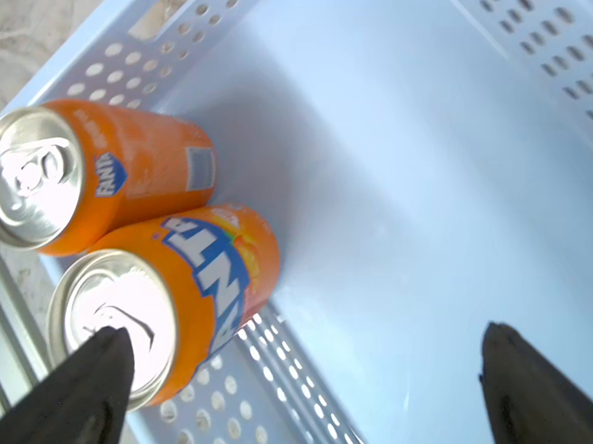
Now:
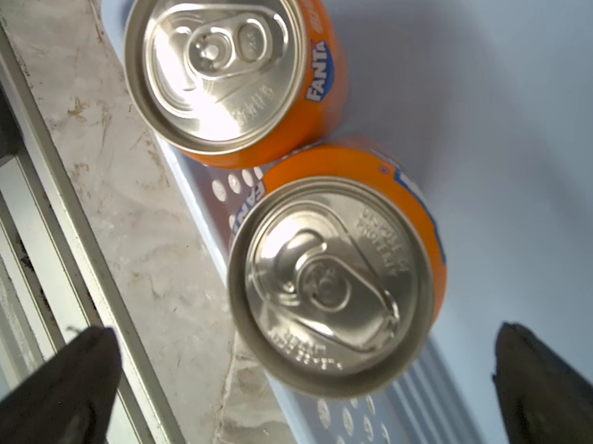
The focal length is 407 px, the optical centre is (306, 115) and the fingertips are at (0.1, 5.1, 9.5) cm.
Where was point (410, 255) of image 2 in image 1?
[167, 295]
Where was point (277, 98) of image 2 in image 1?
[72, 200]
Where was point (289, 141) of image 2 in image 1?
[96, 228]
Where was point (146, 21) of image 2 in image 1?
out of view
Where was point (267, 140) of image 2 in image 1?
[69, 232]
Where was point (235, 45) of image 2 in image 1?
[42, 169]
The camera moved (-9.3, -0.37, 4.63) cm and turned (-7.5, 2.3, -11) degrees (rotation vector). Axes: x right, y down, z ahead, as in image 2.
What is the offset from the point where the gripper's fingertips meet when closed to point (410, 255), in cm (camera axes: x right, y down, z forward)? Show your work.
Same point in image 1: (167, 295)
Lens distortion: small
Without the rotation = (167, 295) rotated by (7.5, -2.3, 11) degrees = (129, 207)
Disparity in x = 129 - 410 = -281 px
Pixels from centre = 129 - 306 = -177 px
Depth = (focal length * move right - pixels from centre * move ahead) / disparity = (407 * (-9.3) - (-177) * 4.63) / (-281) = (-3785.1 - (-819.51)) / (-281) = -2965.59 / (-281) = 10.6 cm
Right of the camera: about 2.7 cm
Down from the camera: about 3.4 cm
Offset = (right, down, depth) - fingertips = (2.7, 3.4, 10.6) - (0.1, 5.1, 9.5) = (2.6, -1.7, 1.1) cm
Is that point where the fingertips would close? no
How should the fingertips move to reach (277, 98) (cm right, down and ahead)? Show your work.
Same point in image 1: (72, 200)
Lens distortion: small
Without the rotation = (72, 200) rotated by (7.5, -2.3, 11) degrees = (46, 99)
Disparity in x = 46 - 277 = -231 px
Pixels from centre = 46 - 306 = -260 px
Depth = (focal length * move right - pixels from centre * move ahead) / disparity = (407 * (-9.3) - (-260) * 4.63) / (-231) = (-3785.1 - (-1203.8)) / (-231) = -2581.3 / (-231) = 11.2 cm
Right of the camera = (x - centre x) * depth / focal length = (277 - 306) * 11.2 / 407 = -0.8 cm
Down from the camera = (y - centre y) * depth / focal length = (98 - 115) * 11.2 / 407 = -0.5 cm
Offset = (right, down, depth) - fingertips = (-0.8, -0.5, 11.2) - (0.1, 5.1, 9.5) = (-0.9, -5.6, 1.7) cm
Is that point where the fingertips would close? no
